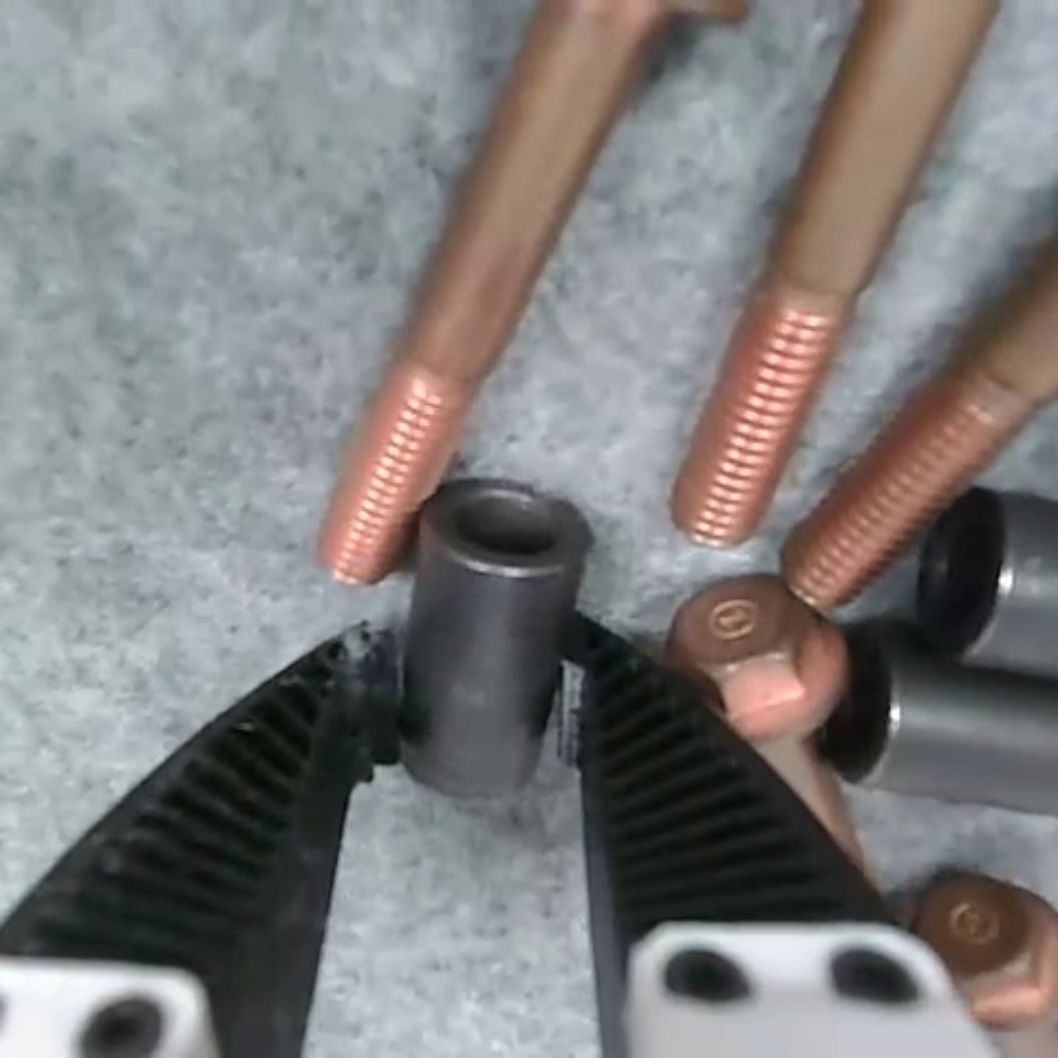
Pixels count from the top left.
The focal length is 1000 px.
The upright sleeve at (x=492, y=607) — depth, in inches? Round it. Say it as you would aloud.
five inches
